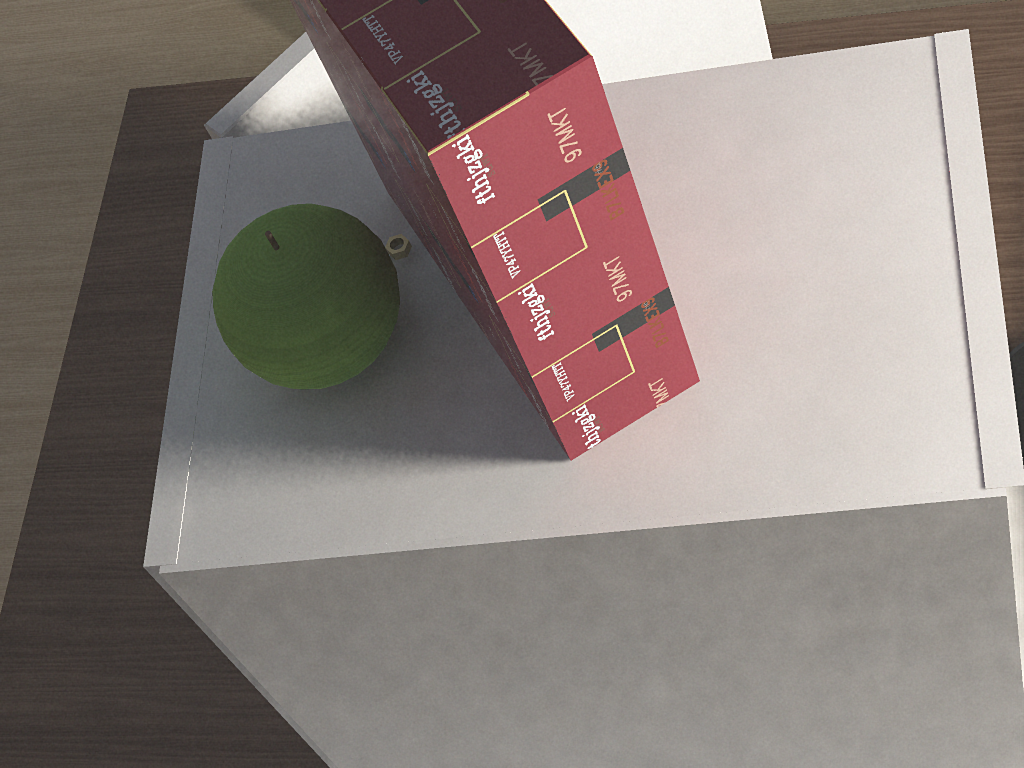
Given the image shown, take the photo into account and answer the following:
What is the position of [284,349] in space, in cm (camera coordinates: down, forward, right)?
(-1.4, 77.8, -9.1)

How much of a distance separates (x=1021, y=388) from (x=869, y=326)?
0.66 meters

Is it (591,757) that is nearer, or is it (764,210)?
(764,210)

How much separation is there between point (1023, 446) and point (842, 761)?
0.55m

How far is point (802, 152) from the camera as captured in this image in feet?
2.72

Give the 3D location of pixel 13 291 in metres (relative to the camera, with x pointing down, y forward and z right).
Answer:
(-0.133, 2.778, -0.715)

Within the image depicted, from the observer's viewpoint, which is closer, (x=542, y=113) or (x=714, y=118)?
(x=542, y=113)

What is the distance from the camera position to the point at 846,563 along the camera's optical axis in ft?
2.54

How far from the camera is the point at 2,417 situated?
2662 mm

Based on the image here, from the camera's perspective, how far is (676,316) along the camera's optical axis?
2.430 feet

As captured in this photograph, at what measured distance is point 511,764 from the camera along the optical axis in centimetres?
97.6

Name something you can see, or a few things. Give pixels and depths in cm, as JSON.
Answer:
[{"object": "nut", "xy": [396, 242], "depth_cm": 85.6}]

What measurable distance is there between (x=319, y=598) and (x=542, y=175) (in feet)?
0.82

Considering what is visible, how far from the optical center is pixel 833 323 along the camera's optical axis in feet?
2.56

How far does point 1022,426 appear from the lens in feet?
4.71

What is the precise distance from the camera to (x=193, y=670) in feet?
5.00

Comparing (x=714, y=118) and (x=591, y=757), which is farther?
(x=591, y=757)

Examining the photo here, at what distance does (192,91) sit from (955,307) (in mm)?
1215
